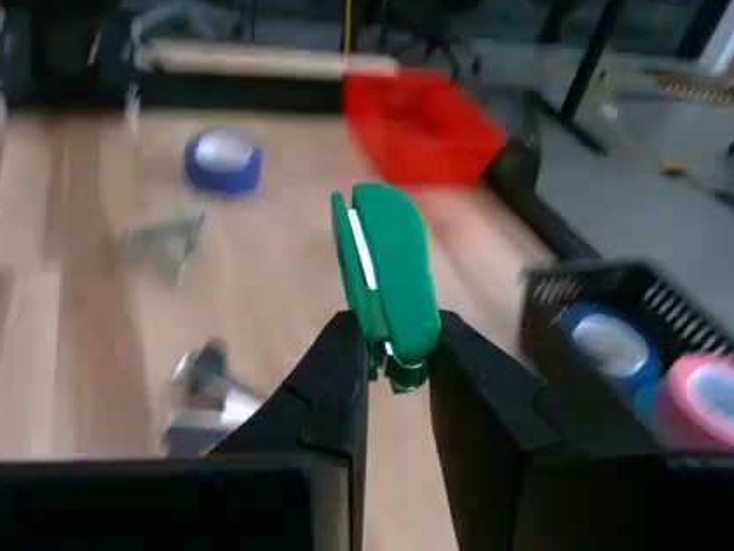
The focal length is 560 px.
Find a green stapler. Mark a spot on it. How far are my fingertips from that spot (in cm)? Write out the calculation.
Where the fingertips would meet: at (402, 333), depth ≈ 10.9 cm
Green stapler: at (386, 279), depth ≈ 10.2 cm
Forward = object depth − fingertip depth = 10.2 − 10.9 = -0.7 cm
Right of the fingertips ≈ -0.4 cm
Down from the fingertips ≈ -1.1 cm
Distance = √(forward² + right² + down²) = √((-0.7)² + (-0.4)² + (-1.1)²) = 1.4 cm
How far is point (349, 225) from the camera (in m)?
0.11
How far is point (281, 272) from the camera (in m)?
0.39
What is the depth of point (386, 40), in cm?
368.2
